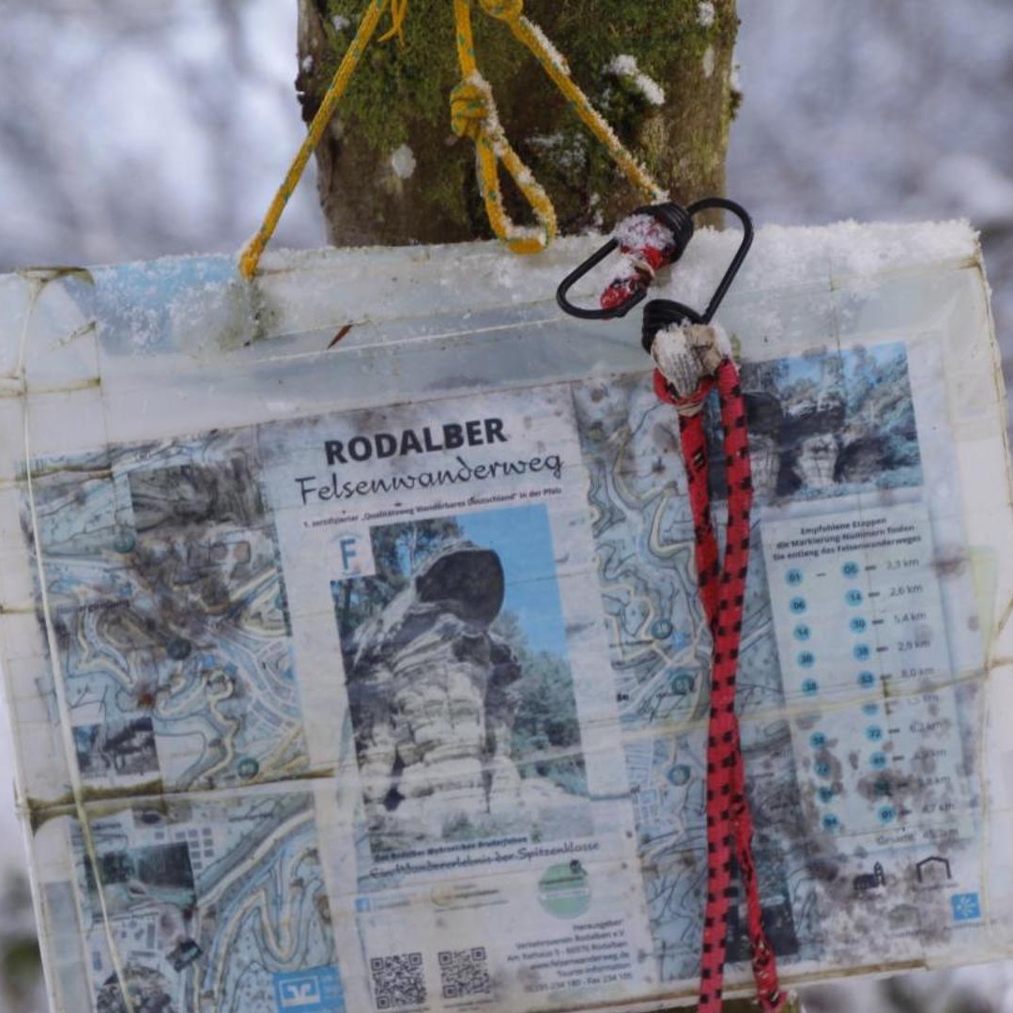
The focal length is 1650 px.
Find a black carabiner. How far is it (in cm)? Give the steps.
Location: (681, 311)
Opposite edges: (647, 350), (744, 209)
Size in pixels = √((744 - 647)² + (350 - 209)²) = 171 px
True size ≈ 5.2 cm
Distance from the camera = focal length · true size / size in pixels = 1650 · 5.2 / 171 = 50.2 cm
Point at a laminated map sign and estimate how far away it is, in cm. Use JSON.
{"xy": [497, 637], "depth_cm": 51.8}
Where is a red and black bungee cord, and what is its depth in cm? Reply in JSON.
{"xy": [716, 581], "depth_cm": 50.7}
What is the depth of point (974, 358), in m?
0.514
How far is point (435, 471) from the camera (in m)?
0.517
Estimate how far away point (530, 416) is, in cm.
51.7
